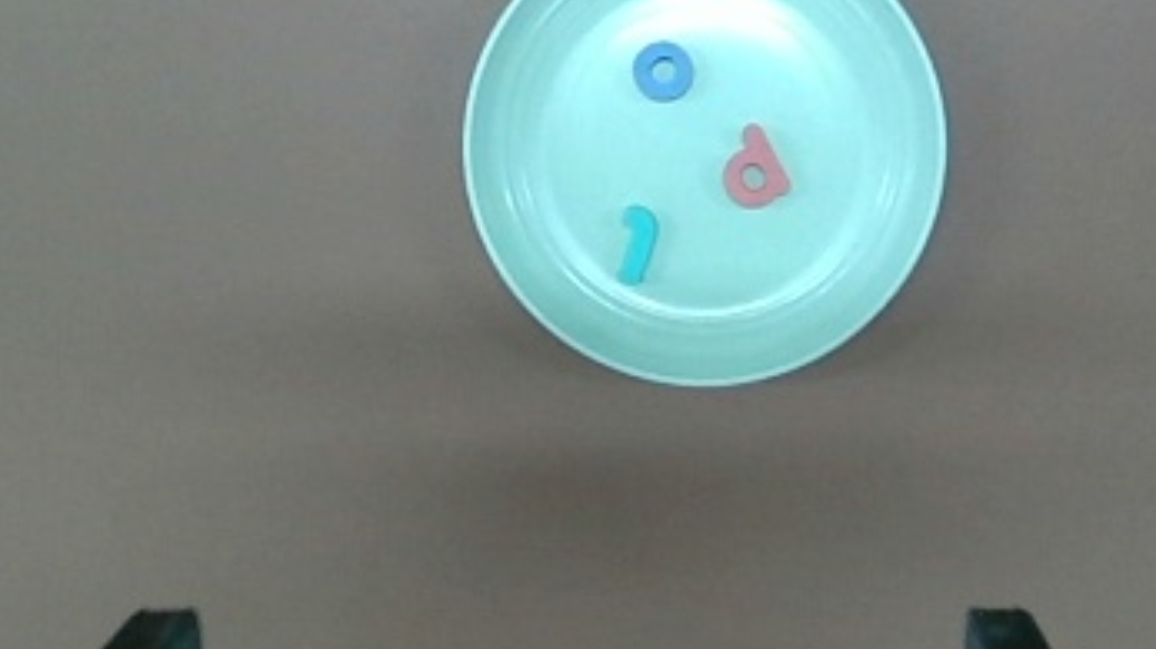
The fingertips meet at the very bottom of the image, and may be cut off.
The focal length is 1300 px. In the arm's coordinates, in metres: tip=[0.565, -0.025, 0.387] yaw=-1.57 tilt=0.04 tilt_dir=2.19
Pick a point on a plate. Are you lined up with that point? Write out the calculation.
Plate: pixel (707, 128)
Spot straight below the gripper: (675, 197)
Error right in the picture ≈ 0.015 m
Error up in the picture ≈ 0.029 m
Picture right, in the arm's axes = (cos(yaw), sin(yaw)) = (cos(-1.57), sin(-1.57)) = (0.001, -1.000)
Picture up, in the arm's axes = (-sin(yaw), cos(yaw)) = (1.000, 0.001)
Move = error right × picture right + error up × picture up = 0.015 × (0.001, -1.000) + 0.029 × (1.000, 0.001) = (0.029, -0.015) m
Target = tip + move = (0.565, -0.025) + (0.029, -0.015) = (0.594, -0.040) m
Distance to move = √(0.029² + (-0.015)²) = 0.033 m
Lined up (within 0.02 m)? 0.033 ≥ 0.02, so no
